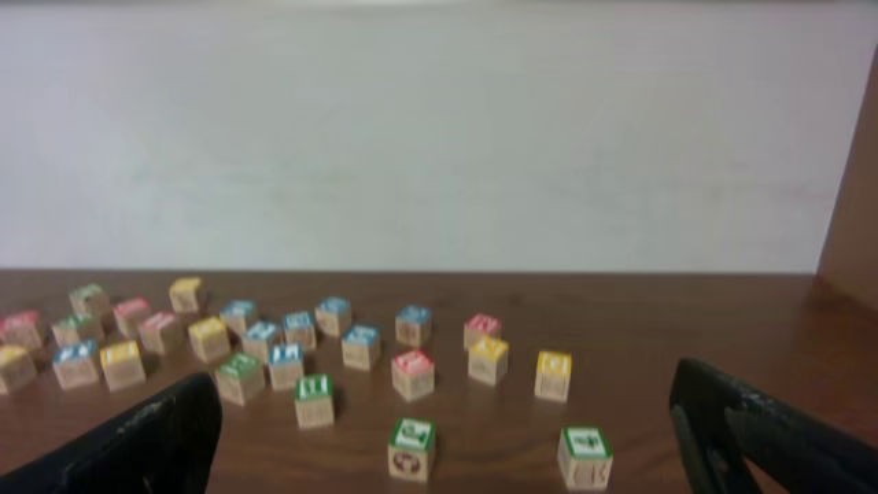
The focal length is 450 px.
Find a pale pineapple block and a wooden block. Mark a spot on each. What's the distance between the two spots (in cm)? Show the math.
Pale pineapple block: at (489, 351), depth: about 43.1 cm
Wooden block: at (413, 371), depth: about 40.5 cm
Difference in the image plane: about 7.3 cm
Depth difference = 43.1 - 40.5 = 2.6 cm
Straight-line distance = sqrt(difference in the image plane^2 + depth difference^2) = sqrt(7.3^2 + 2.6^2) = 7.7 cm
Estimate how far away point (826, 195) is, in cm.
61.9
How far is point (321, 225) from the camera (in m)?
0.640
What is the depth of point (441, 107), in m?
0.578
